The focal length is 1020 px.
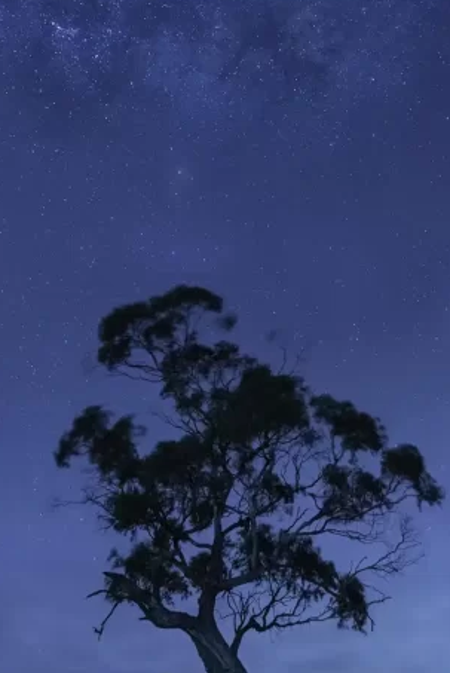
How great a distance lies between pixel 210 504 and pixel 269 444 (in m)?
2.32

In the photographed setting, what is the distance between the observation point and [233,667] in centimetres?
2502

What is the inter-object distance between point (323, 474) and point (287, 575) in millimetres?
2928

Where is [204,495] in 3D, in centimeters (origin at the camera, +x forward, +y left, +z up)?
(2786, 57, -437)

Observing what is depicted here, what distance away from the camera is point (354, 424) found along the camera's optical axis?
28.8 m

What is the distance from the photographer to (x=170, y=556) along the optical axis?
27.3 m

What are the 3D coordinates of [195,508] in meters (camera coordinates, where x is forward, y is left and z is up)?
(27.98, 0.82, -4.75)

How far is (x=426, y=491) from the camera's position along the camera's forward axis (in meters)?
29.0

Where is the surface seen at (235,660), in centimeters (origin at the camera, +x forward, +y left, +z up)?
(2538, -25, -800)

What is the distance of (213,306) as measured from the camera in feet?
100

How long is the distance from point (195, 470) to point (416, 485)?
630 centimetres

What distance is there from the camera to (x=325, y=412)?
28873 millimetres

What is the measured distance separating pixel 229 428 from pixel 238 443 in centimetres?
52

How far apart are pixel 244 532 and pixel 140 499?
294 centimetres

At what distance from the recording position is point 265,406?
28.1 meters

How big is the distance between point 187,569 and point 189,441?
135 inches

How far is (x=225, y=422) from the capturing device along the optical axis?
92.6 ft

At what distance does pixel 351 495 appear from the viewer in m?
28.3
